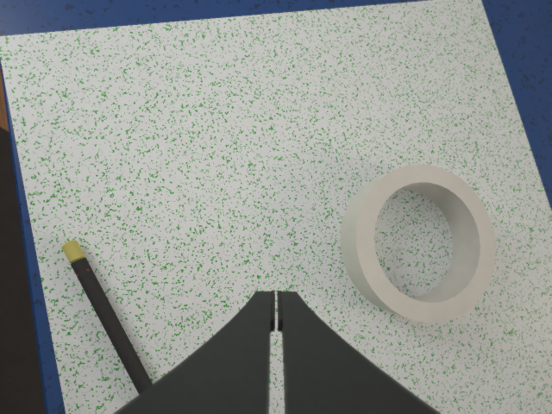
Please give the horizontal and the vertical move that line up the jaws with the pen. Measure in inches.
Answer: left by 3.6 / down by 1.4
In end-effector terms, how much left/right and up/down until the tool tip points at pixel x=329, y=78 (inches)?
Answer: right by 1.5 / up by 4.2
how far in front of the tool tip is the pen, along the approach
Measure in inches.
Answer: 2.0
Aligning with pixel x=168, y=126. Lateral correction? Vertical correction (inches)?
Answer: left by 2.7 / up by 2.7
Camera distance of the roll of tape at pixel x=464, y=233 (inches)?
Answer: 8.7
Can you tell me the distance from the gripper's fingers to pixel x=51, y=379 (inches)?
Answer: 5.7
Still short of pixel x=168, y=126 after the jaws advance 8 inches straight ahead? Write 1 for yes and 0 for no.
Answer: 0
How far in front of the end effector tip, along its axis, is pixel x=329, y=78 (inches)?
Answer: 5.2
